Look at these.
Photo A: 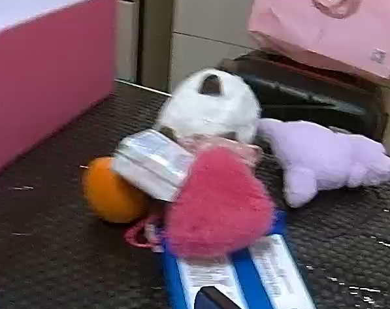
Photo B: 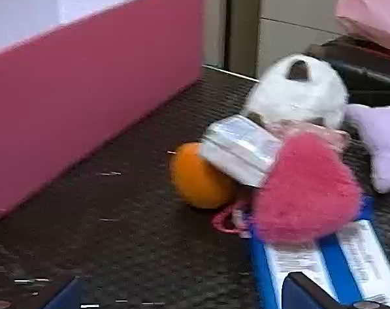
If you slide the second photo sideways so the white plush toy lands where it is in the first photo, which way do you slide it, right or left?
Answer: left
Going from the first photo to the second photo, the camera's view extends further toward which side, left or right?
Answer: left
